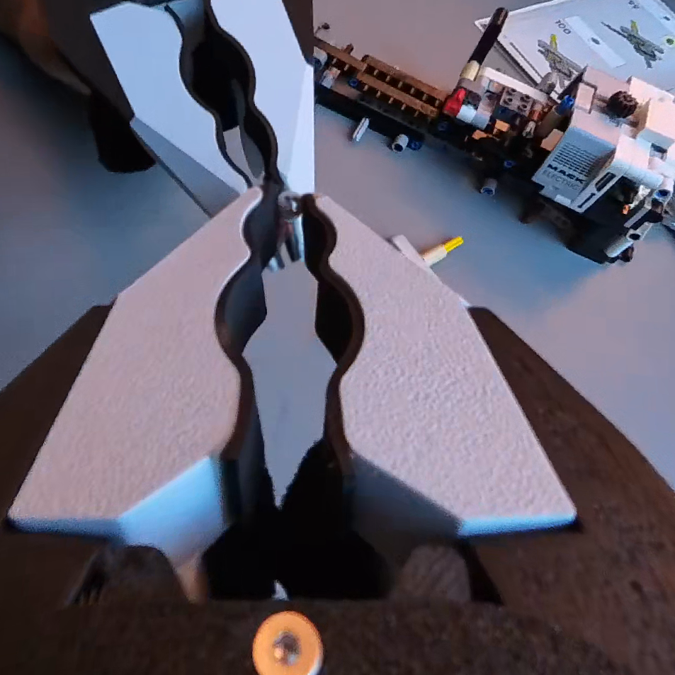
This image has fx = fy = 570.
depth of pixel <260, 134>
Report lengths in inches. 6.9 inches
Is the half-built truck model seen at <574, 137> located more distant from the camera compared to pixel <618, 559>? Yes
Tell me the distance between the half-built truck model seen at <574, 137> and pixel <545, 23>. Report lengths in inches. 7.4 inches
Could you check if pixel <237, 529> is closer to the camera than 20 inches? Yes
